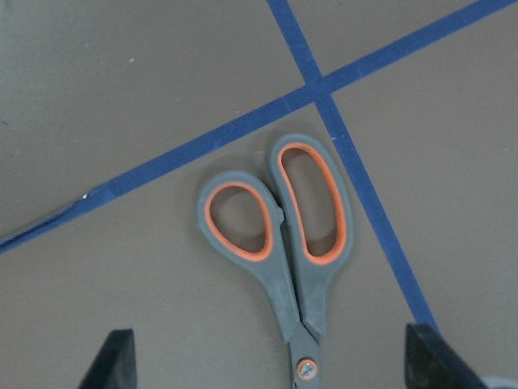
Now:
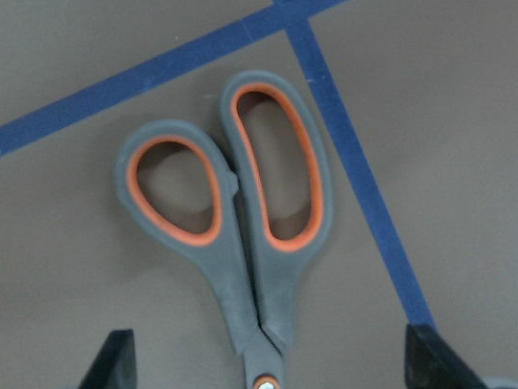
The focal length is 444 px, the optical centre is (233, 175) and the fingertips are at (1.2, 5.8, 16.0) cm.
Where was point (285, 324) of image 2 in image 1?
[320, 319]
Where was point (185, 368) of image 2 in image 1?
[245, 354]
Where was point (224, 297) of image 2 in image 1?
[275, 299]
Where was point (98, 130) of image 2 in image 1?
[182, 179]
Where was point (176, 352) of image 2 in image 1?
[238, 341]
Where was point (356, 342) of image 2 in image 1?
[374, 334]
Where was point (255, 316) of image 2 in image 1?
[298, 313]
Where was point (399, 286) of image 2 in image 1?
[405, 290]
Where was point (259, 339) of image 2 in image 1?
[301, 330]
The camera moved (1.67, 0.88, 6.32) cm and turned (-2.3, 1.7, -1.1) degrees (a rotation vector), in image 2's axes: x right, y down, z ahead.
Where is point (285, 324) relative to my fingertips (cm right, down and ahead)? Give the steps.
Same point in image 1: (320, 319)
Lens distortion: small
With the camera's turn undone = (320, 319) rotated by (2.3, -1.7, 1.1) degrees = (303, 300)
Parallax in y = 300 - 324 = -24 px
Pixels from centre = 300 - 175 = 125 px
Depth = (focal length * move down - pixels from centre * move ahead) / parallax = (444 * 0.88 - 125 * 6.32) / (-24) = (390.72 - 790) / (-24) = -399.28 / (-24) = 16.6 cm
Right of the camera = (x - centre x) * depth / focal length = (285 - 233) * 16.6 / 444 = 1.9 cm
Down from the camera = (y - centre y) * depth / focal length = (324 - 175) * 16.6 / 444 = 5.6 cm
Offset = (right, down, depth) - fingertips = (1.9, 5.6, 16.6) - (1.2, 5.8, 16.0) = (0.7, -0.2, 0.6) cm
Would closing now pinch that exact spot? maybe
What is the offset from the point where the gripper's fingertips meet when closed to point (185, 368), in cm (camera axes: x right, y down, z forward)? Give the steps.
Same point in image 1: (245, 354)
Lens distortion: small
With the camera's turn undone = (245, 354) rotated by (2.3, -1.7, 1.1) degrees = (229, 334)
Parallax in x = 229 - 185 = 44 px
Pixels from centre = 229 - 233 = -4 px
Depth = (focal length * move right - pixels from centre * move ahead) / parallax = (444 * 1.67 - (-4) * 6.32) / 44 = (741.48 - (-25.28)) / 44 = 766.76 / 44 = 17.4 cm
Right of the camera = (x - centre x) * depth / focal length = (185 - 233) * 17.4 / 444 = -1.9 cm
Down from the camera = (y - centre y) * depth / focal length = (368 - 175) * 17.4 / 444 = 7.6 cm
Offset = (right, down, depth) - fingertips = (-1.9, 7.6, 17.4) - (1.2, 5.8, 16.0) = (-3.1, 1.8, 1.4) cm
Would closing now pinch that exact spot? no
